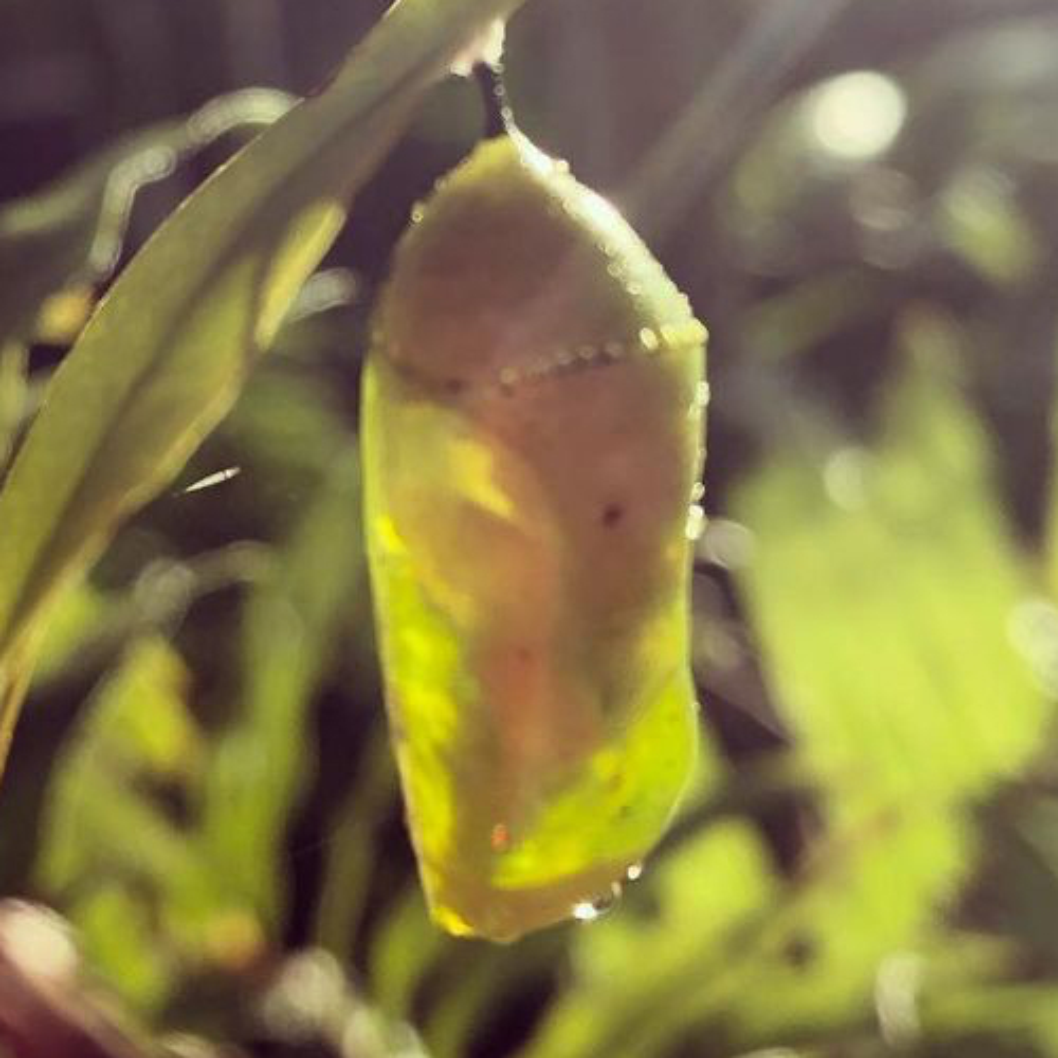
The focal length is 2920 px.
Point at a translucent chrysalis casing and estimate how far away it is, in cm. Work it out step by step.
Pixel: (534, 540)
Edge pixels: (515, 134), (534, 927)
Apparent span = √((534 - 515)² + (927 - 134)²) = 793 px
Physical span ≈ 2.7 cm
Distance from the camera = focal length × physical span / apparent span = 2920 × 2.7 / 793 = 9.9 cm
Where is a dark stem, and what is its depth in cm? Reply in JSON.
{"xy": [494, 100], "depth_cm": 10.2}
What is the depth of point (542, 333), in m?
0.098
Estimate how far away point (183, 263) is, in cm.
9.6
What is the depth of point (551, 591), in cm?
9.7
